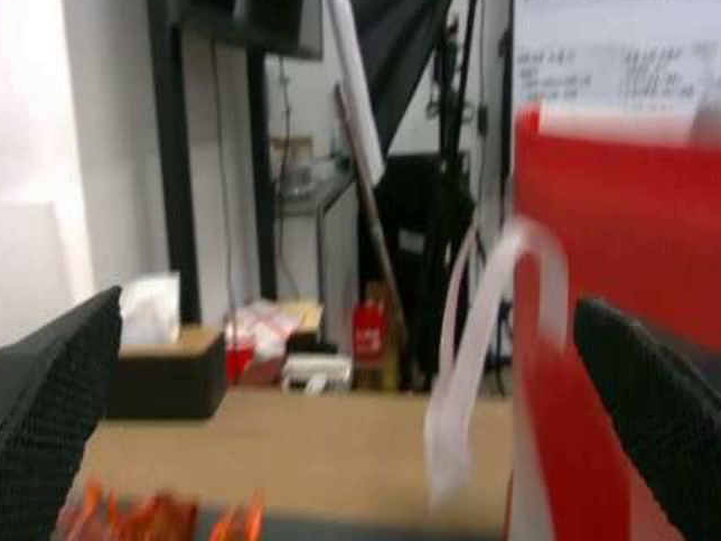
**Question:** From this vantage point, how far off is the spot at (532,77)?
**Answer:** Roughly 94.3in from the viewpoint.

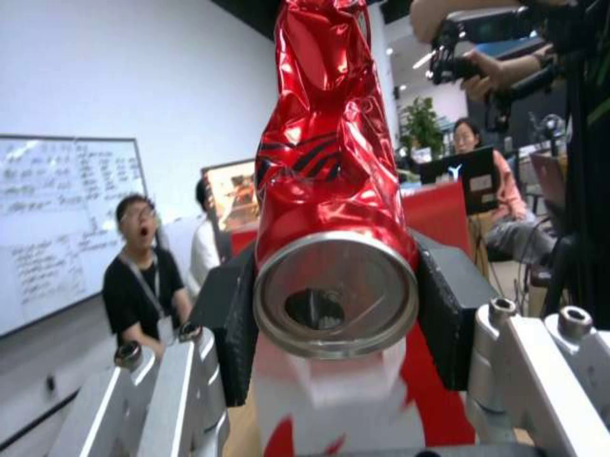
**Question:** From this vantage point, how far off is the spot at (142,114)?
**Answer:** Roughly 114.4in from the viewpoint.

